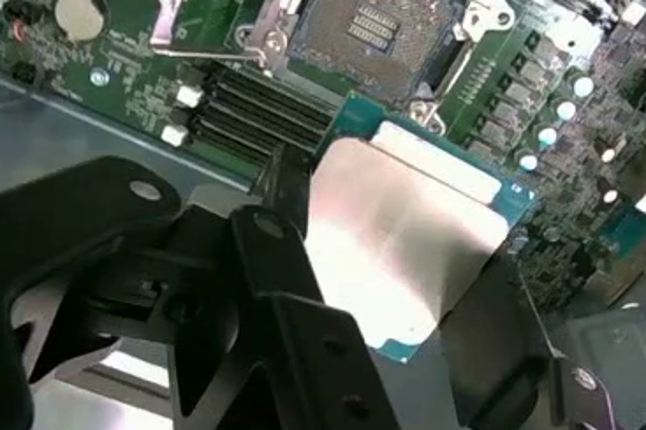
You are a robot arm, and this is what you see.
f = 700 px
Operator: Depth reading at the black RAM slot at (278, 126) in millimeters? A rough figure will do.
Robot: 319
